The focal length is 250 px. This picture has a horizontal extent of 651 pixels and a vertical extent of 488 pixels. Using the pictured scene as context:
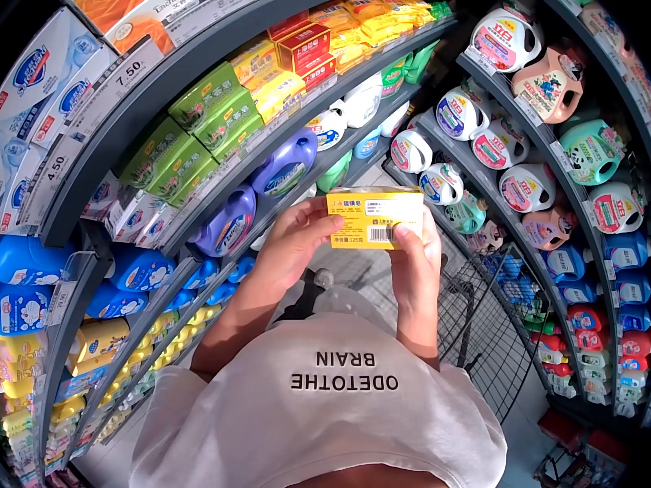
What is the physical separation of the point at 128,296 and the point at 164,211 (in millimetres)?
260

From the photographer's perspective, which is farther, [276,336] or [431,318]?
[431,318]

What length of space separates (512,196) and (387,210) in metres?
0.909

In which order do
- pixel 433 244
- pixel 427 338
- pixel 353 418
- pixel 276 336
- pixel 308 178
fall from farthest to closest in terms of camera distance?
pixel 308 178 > pixel 427 338 > pixel 433 244 > pixel 276 336 > pixel 353 418

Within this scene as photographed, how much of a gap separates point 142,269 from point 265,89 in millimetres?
418

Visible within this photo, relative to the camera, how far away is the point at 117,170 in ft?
0.706

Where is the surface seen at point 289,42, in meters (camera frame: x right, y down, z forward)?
(-0.051, -0.333, 0.310)

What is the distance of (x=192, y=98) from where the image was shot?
0.238 meters

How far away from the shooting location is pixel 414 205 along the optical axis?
24.0 centimetres

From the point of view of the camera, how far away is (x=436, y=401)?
188 mm

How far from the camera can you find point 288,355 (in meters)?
0.213

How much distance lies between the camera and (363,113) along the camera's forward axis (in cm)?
76.5

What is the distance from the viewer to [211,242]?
0.595 metres

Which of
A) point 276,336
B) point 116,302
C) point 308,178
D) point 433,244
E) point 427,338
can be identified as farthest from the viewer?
point 308,178

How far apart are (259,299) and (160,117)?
253 mm

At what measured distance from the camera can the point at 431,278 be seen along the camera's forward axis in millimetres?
252

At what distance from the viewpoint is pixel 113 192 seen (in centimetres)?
25.9

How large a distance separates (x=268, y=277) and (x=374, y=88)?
2.299ft

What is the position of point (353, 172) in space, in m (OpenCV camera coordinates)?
(0.145, -0.366, 1.252)

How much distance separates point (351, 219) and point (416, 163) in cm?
103.2

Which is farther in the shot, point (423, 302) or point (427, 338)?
point (427, 338)

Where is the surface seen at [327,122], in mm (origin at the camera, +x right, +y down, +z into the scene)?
(10, -369, 693)
